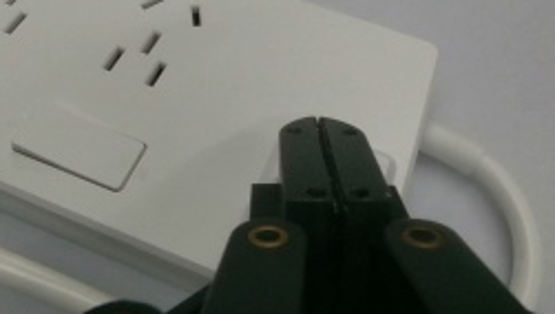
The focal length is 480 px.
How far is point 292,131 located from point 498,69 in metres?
0.10

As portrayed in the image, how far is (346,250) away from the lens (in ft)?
0.26

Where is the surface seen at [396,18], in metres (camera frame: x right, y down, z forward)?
(0.044, -0.051, 0.175)

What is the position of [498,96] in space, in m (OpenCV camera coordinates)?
(0.074, -0.021, 0.162)

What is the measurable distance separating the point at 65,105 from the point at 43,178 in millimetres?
20

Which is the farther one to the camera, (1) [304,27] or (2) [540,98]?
(2) [540,98]

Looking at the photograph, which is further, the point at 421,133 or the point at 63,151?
the point at 421,133

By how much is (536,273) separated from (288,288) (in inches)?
3.66

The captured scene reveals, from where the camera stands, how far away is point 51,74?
0.403 feet

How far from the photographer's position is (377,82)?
13.0 centimetres

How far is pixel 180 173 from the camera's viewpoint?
0.370 feet

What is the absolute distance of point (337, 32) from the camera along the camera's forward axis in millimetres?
138

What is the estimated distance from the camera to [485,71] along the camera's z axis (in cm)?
16.6

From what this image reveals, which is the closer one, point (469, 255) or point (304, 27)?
point (469, 255)

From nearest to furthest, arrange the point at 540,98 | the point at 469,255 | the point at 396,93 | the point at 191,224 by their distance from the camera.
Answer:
the point at 469,255 → the point at 191,224 → the point at 396,93 → the point at 540,98

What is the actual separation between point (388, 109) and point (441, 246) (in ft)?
0.20

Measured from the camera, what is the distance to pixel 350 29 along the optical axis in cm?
13.9

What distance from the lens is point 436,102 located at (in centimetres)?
15.9

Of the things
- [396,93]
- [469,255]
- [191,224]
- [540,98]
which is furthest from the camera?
[540,98]

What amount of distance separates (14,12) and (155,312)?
0.360 feet

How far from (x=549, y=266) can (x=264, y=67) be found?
0.314 ft

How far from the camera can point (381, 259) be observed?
0.07 m

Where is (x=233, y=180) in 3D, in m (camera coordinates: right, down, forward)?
(-0.010, 0.005, 0.113)
